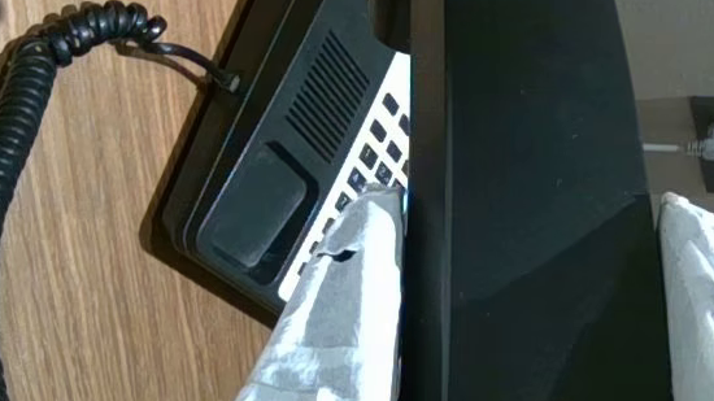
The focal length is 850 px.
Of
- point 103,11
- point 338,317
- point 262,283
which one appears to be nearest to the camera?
point 338,317

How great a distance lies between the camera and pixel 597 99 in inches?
4.38

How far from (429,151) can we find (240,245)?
1.040 ft

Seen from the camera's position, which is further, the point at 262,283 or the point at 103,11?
the point at 262,283

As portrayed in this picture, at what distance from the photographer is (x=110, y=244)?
0.378 meters

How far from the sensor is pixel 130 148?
0.384 metres

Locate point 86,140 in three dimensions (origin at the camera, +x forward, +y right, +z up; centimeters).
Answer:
(36.4, -11.0, 2.4)

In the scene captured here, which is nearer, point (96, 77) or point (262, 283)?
point (96, 77)

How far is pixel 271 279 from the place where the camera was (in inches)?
17.03

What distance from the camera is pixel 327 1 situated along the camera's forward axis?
0.420 metres

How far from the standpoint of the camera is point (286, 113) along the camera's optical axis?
0.409 meters

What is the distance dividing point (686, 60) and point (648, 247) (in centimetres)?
68.5

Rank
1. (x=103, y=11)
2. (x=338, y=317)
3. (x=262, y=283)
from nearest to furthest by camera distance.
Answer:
(x=338, y=317) < (x=103, y=11) < (x=262, y=283)

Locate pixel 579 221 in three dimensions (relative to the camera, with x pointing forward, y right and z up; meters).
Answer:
(0.102, 0.028, -0.003)

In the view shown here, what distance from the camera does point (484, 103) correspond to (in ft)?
0.355

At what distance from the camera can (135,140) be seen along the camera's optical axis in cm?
38.6

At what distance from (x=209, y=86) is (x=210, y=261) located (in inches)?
3.39

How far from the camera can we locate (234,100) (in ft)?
1.344

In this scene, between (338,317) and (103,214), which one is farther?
(103,214)

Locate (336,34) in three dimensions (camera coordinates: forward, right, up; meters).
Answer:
(0.425, -0.008, 0.081)

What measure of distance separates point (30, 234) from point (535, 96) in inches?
10.92

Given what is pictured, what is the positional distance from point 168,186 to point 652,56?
19.64 inches
